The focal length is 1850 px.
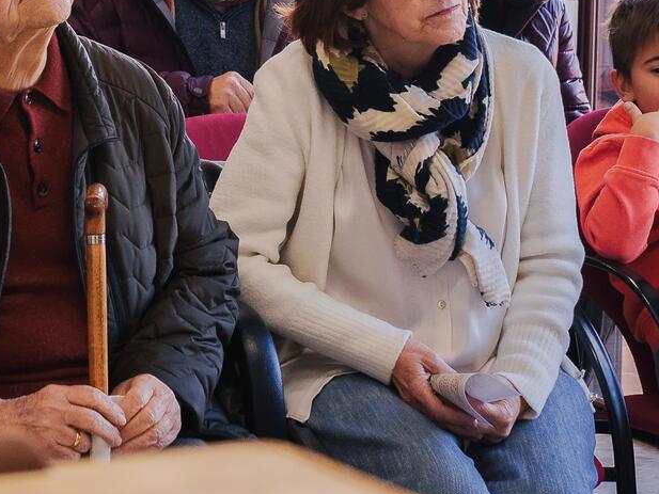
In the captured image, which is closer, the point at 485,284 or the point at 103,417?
the point at 103,417

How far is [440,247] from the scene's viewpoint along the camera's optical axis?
2.51 metres

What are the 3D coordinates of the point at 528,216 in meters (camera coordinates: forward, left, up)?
(2.64, -0.28, 0.04)

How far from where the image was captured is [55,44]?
236 centimetres

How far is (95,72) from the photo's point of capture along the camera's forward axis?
2.33 metres

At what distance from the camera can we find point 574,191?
271cm

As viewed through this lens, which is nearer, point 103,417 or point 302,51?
point 103,417

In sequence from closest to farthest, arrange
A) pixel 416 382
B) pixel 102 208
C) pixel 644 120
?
pixel 102 208, pixel 416 382, pixel 644 120

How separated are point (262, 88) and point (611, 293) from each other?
679 millimetres

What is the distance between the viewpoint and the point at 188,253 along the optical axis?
2.38m

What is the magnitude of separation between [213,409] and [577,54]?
2436 mm

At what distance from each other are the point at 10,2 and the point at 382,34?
22.8 inches

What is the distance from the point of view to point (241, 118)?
297 cm

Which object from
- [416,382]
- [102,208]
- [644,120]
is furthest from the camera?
[644,120]

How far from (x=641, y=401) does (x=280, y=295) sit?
2.20 ft

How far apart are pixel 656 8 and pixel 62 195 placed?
126 centimetres

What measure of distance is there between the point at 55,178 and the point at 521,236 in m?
0.71

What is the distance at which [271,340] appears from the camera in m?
2.37

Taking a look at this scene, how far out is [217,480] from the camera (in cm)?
94

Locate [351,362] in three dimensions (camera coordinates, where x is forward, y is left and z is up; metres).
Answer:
(2.44, -0.03, -0.15)

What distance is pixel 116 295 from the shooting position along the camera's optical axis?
229 cm

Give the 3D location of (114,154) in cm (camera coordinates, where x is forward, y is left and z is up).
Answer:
(228, 27, 12)

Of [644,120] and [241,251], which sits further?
[644,120]
